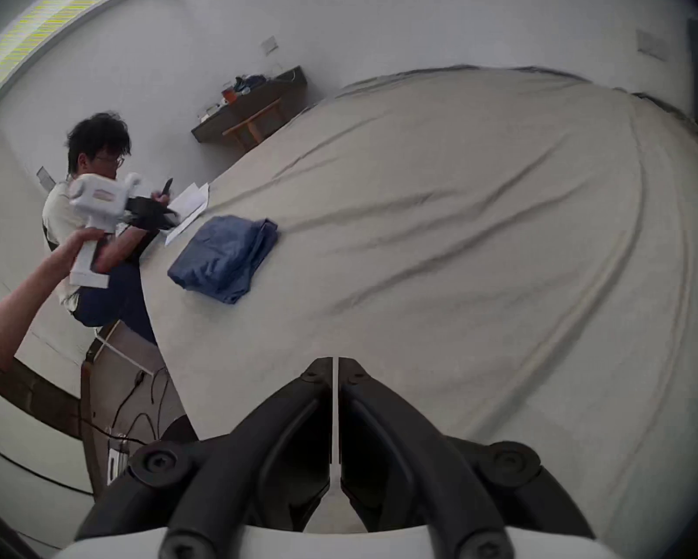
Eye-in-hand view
Seen from the camera, the spot at (462, 157) lies at a depth of 15.7 in.
The range from the camera to the spot at (329, 349) is 11.1 in.
The camera sees the spot at (359, 74) at a depth of 43.8 in.
Measured from the camera, the spot at (237, 49) is 48.6 in away.
The spot at (359, 74) and the spot at (358, 273) are 55.6 in apart.
The spot at (329, 349) and the spot at (490, 258) are 8.7 in apart.
From where the picture was taken, the spot at (490, 258) is about 10.7 in away.
The straight-line distance between the spot at (237, 49) and the spot at (246, 268) is 81.6 in.
